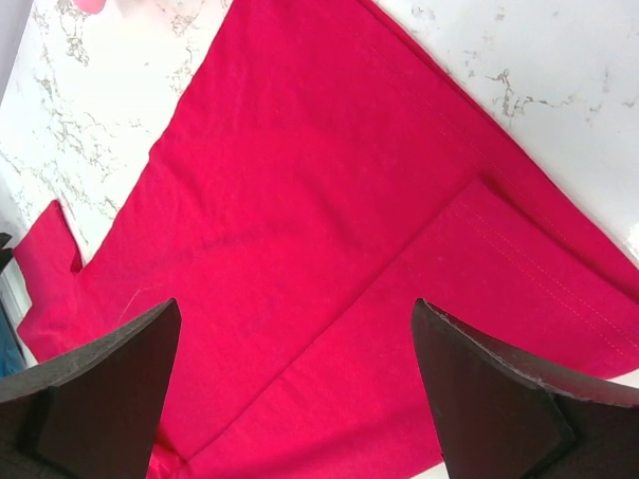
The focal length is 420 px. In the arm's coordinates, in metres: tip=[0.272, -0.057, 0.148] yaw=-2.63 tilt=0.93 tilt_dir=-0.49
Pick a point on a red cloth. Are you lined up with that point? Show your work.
Red cloth: pixel (326, 185)
Where the gripper would land if it went straight down: (421, 266)
Gap right in the image ≈ -0.069 m
Gap up in the image ≈ 0.050 m
Image right, in the arm's axes = (cos(yaw), sin(yaw)) = (cos(-2.63), sin(-2.63)) = (-0.872, -0.490)
Image up, in the arm's axes = (-sin(yaw), cos(yaw)) = (0.490, -0.872)
Move = gap right * image right + gap up * image up = -0.069 * (-0.872, -0.490) + 0.050 * (0.490, -0.872) = (0.085, -0.010) m
Target = tip + move = (0.272, -0.057) + (0.085, -0.010) = (0.357, -0.067) m
Length of the move = sqrt(0.085^2 + (-0.010)^2) = 0.086 m
Lined up (within 0.02 m)? 0.086 >= 0.02, so no
